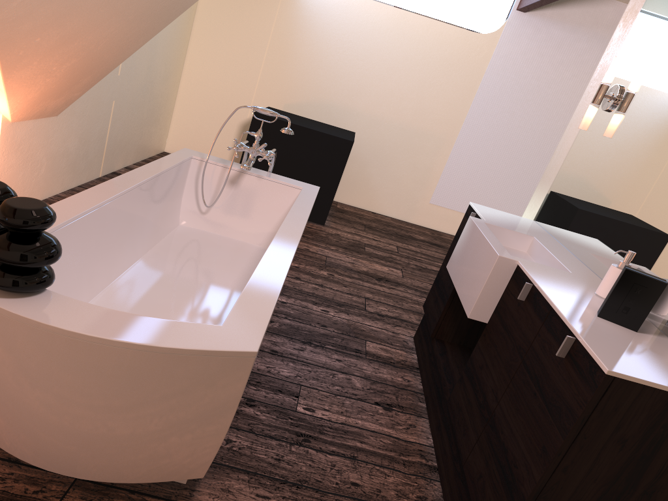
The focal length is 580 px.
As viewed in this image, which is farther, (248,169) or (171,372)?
(248,169)

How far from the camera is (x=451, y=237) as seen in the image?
20.1 ft

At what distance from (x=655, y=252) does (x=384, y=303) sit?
200 centimetres

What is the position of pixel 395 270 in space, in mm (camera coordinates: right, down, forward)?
(480, -25, 4497)

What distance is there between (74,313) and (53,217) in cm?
22

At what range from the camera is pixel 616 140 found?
8.15 ft

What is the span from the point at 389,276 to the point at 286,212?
1.35 metres

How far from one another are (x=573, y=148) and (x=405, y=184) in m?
3.20

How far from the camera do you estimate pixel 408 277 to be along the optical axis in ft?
14.5

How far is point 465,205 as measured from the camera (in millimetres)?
6114

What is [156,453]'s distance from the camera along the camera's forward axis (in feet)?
5.06

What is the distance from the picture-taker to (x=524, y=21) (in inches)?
216

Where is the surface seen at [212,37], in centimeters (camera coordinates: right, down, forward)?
(-118, -231, 566)

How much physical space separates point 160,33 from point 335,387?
3672 millimetres

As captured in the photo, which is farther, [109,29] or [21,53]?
[109,29]

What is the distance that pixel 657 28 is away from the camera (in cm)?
249

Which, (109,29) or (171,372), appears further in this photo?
(109,29)

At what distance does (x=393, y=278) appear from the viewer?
4289 mm

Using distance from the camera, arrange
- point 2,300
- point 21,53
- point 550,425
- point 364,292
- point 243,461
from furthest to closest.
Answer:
point 364,292, point 21,53, point 243,461, point 550,425, point 2,300

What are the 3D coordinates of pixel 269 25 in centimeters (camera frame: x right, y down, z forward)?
(-63, -241, 560)

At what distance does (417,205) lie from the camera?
6.14 metres

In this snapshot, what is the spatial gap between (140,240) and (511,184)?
14.5 feet

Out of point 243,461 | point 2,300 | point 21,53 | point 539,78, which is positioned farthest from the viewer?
point 539,78
